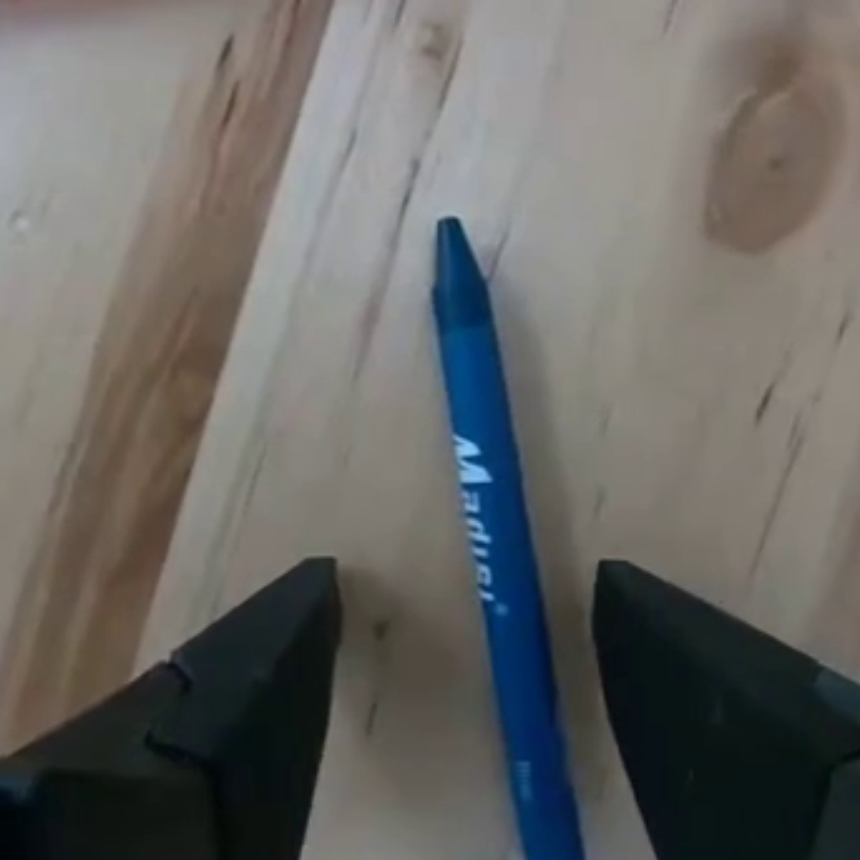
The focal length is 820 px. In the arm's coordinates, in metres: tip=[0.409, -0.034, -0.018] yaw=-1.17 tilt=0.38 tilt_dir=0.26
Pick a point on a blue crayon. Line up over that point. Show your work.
Blue crayon: pixel (501, 567)
Spot straight below the gripper: (477, 602)
Offset right in the picture ≈ 0.001 m
Offset up in the picture ≈ 0.005 m
Picture right, in the arm's axes = (cos(yaw), sin(yaw)) = (cos(-1.17), sin(-1.17)) = (0.390, -0.921)
Picture up, in the arm's axes = (-sin(yaw), cos(yaw)) = (0.921, 0.390)
Move = offset right × picture right + offset up × picture up = 0.001 × (0.390, -0.921) + 0.005 × (0.921, 0.390) = (0.005, 0.001) m
Target = tip + move = (0.409, -0.034) + (0.005, 0.001) = (0.414, -0.033) m
Length of the move = √(0.005² + 0.001²) = 0.005 m
Lined up before moving (within 0.02 m)? 0.005 < 0.02, so yes
